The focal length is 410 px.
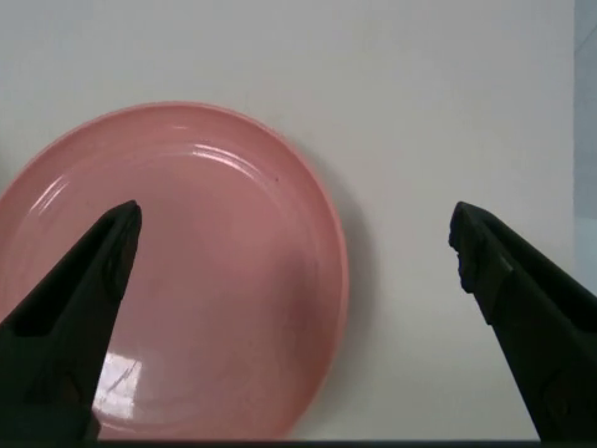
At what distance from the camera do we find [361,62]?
8.96 inches

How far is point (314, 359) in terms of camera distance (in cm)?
17.5

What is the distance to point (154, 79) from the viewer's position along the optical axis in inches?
9.23

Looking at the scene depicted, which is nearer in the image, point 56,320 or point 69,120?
point 56,320

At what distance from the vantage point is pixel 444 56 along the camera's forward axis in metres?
0.230

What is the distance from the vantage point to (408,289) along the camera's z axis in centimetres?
19.8

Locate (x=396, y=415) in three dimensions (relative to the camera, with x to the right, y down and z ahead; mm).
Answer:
(45, 88, 190)

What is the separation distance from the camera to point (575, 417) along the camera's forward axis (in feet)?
0.253

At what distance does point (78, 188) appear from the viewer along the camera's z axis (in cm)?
20.1

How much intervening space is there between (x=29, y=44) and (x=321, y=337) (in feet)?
0.824

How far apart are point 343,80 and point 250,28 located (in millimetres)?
63

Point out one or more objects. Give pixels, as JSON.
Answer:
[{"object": "pink plate", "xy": [148, 274]}]

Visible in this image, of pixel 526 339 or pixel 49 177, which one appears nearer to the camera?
pixel 526 339

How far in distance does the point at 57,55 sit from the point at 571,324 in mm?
284

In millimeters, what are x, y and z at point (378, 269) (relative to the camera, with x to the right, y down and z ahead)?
(38, 22, 198)

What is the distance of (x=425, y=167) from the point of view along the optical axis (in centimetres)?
21.4

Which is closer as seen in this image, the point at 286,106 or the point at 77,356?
the point at 77,356

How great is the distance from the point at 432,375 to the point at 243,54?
0.195m
